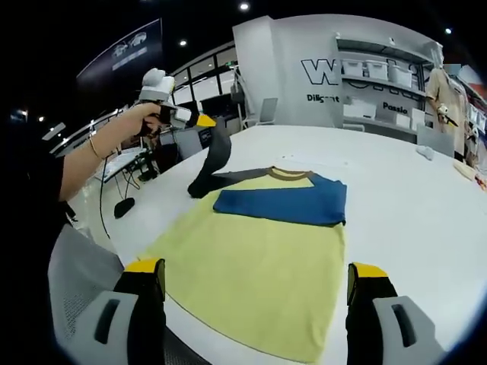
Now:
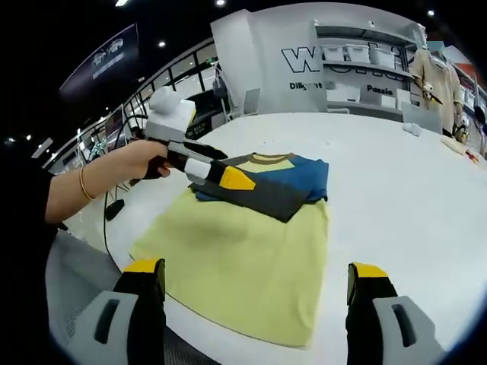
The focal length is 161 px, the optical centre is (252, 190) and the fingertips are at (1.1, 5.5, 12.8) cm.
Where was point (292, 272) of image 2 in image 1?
[307, 293]
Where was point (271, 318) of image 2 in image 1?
[284, 336]
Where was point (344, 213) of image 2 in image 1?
[360, 235]
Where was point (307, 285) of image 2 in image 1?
[321, 308]
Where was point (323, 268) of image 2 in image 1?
[337, 291]
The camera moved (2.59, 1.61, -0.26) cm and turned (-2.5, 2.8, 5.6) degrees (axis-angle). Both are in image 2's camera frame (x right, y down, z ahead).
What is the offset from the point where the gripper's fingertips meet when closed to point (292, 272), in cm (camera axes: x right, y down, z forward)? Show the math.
Match in image 1: (307, 293)
Lens distortion: too large to triangulate
Estimated depth ≈ 18.7 cm
Right of the camera ≈ 5.2 cm
Down from the camera ≈ 10.9 cm
From the fingertips = (right, down, depth) - fingertips = (5.2, 10.9, 18.7) - (1.1, 5.5, 12.8) = (4.1, 5.4, 5.9) cm
If I closed now, would that point be between the fingertips? no
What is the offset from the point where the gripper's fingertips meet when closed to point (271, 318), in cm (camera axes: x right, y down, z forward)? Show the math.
Match in image 1: (284, 336)
Lens distortion: too large to triangulate
Estimated depth ≈ 14.1 cm
Right of the camera ≈ 2.1 cm
Down from the camera ≈ 14.9 cm
From the fingertips = (right, down, depth) - fingertips = (2.1, 14.9, 14.1) - (1.1, 5.5, 12.8) = (1.0, 9.4, 1.3) cm
If I closed now, would that point be between the fingertips? no
